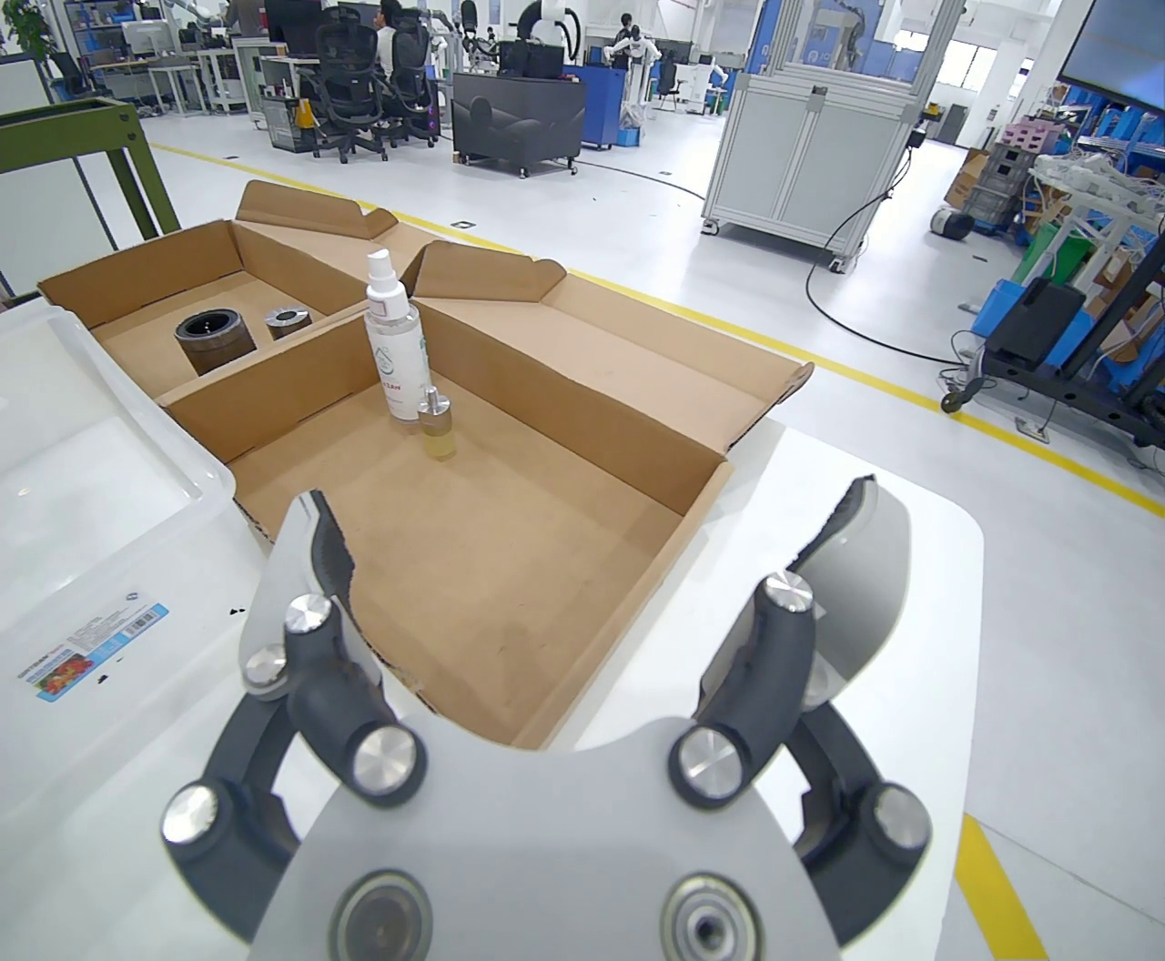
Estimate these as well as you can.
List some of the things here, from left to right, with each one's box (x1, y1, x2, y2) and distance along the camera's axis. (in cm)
- open cardboard box: [40, 181, 433, 400], 49.8 cm
- open cardboard box: [160, 242, 812, 747], 34.8 cm
- dark metal cylinder: [175, 309, 256, 376], 34.2 cm
- dark metal cylinder: [266, 307, 311, 340], 39.7 cm
- black office chair: [313, 21, 388, 164], 364.0 cm
- white spray bottle: [365, 249, 431, 422], 32.2 cm
- black office chair: [385, 11, 440, 147], 391.5 cm
- small glass bottle: [418, 386, 456, 460], 33.3 cm
- blue cabinet: [564, 66, 626, 147], 416.0 cm
- black office chair: [655, 59, 679, 110], 618.0 cm

